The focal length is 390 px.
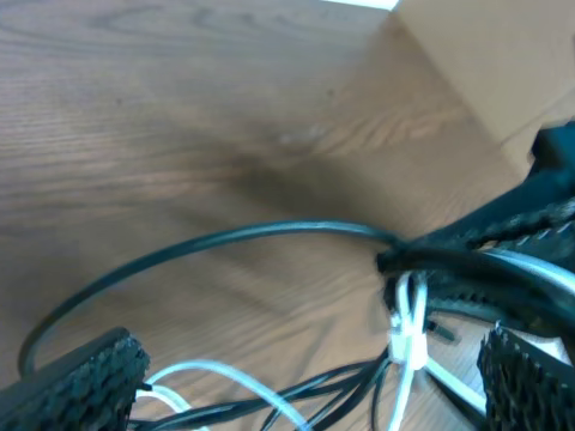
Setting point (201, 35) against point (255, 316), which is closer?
point (255, 316)

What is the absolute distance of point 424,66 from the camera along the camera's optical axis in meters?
0.838

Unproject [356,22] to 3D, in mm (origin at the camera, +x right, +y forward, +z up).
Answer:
(144, 795, 400)

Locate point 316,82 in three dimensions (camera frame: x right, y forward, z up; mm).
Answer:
(48, 615, 211)

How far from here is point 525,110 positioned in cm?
75.3

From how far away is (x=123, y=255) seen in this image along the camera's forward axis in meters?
0.344

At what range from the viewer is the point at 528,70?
72.8 centimetres

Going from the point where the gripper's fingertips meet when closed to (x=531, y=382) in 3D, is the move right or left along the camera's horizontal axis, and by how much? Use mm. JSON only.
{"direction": "right", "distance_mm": 42}

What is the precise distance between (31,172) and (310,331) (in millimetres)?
289

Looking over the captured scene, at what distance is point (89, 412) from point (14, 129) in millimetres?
365

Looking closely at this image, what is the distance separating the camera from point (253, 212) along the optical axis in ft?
1.404

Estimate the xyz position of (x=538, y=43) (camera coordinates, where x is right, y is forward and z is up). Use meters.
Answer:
(0.476, 0.703, 0.326)

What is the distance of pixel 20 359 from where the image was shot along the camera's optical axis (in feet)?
0.908

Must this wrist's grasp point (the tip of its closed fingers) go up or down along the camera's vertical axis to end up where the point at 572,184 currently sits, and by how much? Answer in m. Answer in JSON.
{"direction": "up", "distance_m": 0.045}

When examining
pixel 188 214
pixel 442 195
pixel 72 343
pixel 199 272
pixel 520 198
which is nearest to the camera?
pixel 520 198

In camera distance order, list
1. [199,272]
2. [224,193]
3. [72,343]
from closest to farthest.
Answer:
[72,343] < [199,272] < [224,193]

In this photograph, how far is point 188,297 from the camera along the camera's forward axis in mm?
350

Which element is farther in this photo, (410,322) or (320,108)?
(320,108)

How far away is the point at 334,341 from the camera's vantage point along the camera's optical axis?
15.41 inches

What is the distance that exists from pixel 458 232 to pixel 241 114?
394mm

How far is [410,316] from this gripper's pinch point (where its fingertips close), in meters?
0.075

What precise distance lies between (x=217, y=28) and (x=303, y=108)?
171 millimetres

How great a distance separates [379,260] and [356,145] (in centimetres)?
43.4

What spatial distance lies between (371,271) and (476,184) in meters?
0.342

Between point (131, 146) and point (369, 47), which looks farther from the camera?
point (369, 47)

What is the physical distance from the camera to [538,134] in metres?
0.158

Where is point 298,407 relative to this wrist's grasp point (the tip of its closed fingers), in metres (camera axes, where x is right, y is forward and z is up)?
(0.005, 0.248, -0.136)
